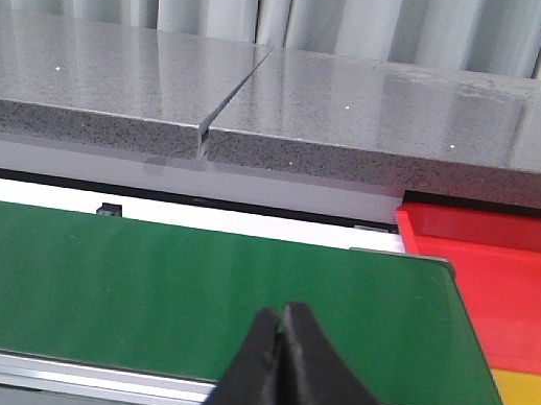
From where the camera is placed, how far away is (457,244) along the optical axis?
1.817ft

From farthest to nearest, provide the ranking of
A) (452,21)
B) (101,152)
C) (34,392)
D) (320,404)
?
1. (452,21)
2. (101,152)
3. (34,392)
4. (320,404)

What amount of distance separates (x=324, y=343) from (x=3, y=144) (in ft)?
1.890

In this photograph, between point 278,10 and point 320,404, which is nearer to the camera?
point 320,404

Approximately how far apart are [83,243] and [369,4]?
89.4cm

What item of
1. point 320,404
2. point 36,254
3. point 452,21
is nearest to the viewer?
point 320,404

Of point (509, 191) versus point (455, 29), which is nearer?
point (509, 191)

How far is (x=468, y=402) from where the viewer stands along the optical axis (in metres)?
0.260

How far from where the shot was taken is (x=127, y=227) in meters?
0.379

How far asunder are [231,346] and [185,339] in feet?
0.082

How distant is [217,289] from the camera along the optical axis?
1.058 feet

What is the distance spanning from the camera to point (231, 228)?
0.539 metres

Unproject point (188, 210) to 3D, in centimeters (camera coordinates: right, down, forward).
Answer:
(-9.0, 0.9, 56.4)

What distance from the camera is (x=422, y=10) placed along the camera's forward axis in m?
1.074

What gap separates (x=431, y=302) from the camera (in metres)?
0.334

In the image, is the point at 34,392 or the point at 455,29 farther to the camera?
the point at 455,29

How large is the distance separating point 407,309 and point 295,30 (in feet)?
2.807

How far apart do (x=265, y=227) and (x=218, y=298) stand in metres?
0.237

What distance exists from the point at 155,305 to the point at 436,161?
0.333 m

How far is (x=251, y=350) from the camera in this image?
9.1 centimetres

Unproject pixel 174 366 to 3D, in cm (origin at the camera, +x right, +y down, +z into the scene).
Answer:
(-4.8, 8.3, 26.0)

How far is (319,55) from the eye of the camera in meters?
1.025

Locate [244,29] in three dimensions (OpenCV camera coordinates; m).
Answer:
(-0.053, -0.359, 1.076)
